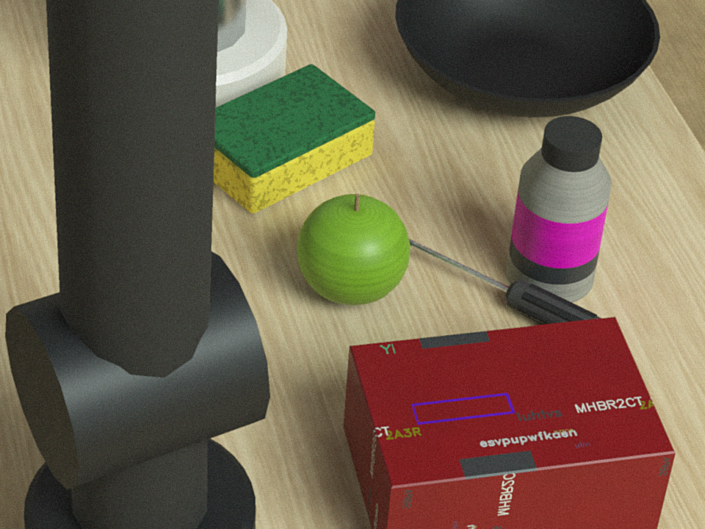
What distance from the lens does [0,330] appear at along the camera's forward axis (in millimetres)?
1013

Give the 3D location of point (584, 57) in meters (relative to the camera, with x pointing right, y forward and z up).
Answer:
(0.144, 1.211, 0.128)

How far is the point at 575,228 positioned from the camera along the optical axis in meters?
1.013

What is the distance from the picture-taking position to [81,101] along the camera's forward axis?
0.696m

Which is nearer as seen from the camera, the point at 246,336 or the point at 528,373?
the point at 246,336

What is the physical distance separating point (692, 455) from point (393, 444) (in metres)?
0.173

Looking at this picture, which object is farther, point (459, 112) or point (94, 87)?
point (459, 112)

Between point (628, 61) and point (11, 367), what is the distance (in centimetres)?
49.2

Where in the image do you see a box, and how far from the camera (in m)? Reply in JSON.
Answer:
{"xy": [507, 430], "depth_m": 0.899}

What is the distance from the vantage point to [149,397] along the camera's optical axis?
79.1cm

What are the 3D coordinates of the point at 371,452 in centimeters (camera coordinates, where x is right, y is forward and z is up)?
(0.9, 90.8, -8.7)

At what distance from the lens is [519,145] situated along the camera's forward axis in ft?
3.773

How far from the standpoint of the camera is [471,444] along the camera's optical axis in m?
0.892

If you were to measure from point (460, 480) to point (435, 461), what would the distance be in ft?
0.048

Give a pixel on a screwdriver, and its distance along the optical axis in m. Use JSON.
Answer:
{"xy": [523, 295], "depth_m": 1.031}

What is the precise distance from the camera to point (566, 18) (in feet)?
4.029

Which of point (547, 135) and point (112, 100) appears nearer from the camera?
point (112, 100)

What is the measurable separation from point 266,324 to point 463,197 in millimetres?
155

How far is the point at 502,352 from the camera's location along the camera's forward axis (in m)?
0.937
